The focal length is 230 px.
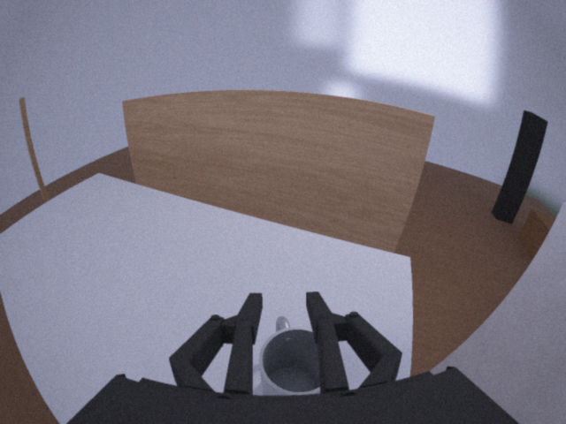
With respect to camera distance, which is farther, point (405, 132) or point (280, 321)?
point (405, 132)

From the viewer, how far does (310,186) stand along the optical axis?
67.7cm

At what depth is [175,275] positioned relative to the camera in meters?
0.379

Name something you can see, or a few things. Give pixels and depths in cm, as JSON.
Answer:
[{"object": "mug", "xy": [289, 361], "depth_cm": 24.0}]

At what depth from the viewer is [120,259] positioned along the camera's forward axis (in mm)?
394

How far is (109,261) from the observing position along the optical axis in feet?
1.261

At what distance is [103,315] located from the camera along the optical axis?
277 millimetres

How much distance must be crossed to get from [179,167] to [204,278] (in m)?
0.616

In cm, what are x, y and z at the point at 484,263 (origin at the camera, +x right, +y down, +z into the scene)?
(175.4, 45.1, 145.7)

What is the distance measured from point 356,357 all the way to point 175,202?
22.25 inches

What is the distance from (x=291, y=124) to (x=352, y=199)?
27.0cm

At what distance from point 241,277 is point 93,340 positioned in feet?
0.929

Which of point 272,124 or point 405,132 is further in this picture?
point 272,124

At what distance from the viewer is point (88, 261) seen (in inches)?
14.70

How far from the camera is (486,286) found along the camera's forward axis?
1.240 metres

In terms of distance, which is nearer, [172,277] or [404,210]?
[172,277]

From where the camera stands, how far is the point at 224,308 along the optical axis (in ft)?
1.085

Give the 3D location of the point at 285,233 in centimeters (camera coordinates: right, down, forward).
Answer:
(0.5, 4.7, 50.4)
